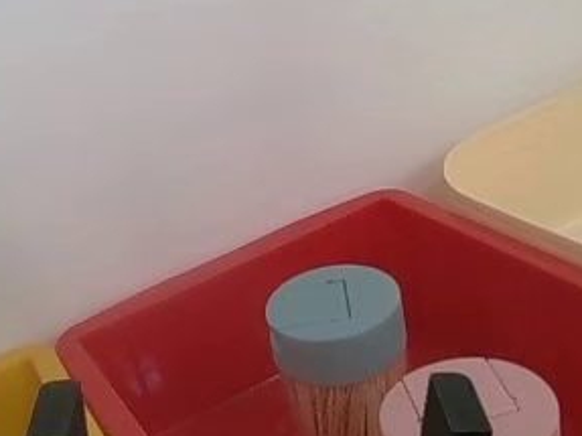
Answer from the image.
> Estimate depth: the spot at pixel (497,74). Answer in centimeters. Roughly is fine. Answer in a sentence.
The distance from the camera to the spot at pixel (497,74) is 46 centimeters.
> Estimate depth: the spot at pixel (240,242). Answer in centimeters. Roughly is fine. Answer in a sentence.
The distance from the camera to the spot at pixel (240,242) is 40 centimeters.
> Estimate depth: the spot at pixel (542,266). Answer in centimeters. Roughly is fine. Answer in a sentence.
The distance from the camera to the spot at pixel (542,266) is 33 centimeters.
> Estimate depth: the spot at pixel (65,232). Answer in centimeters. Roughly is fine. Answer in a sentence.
The distance from the camera to the spot at pixel (65,232) is 35 centimeters.
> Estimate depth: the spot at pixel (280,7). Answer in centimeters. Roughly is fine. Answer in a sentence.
The distance from the camera to the spot at pixel (280,7) is 38 centimeters.
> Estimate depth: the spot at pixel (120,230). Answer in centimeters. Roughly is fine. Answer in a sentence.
The distance from the camera to the spot at pixel (120,230) is 36 centimeters.
